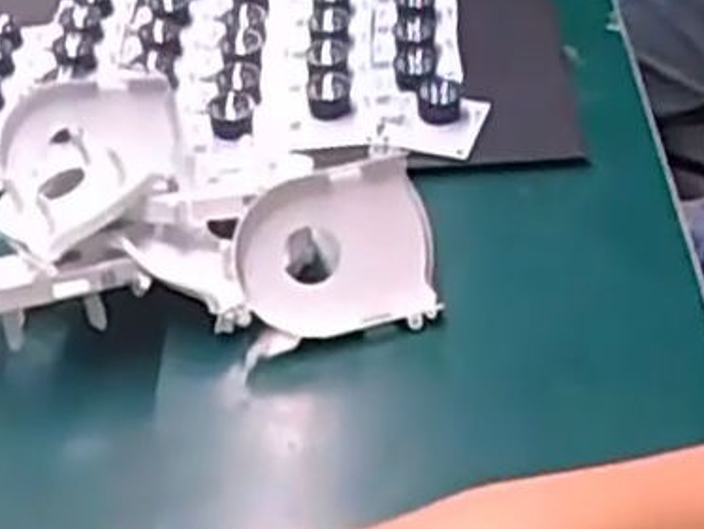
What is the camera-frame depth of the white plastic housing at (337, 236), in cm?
55.4
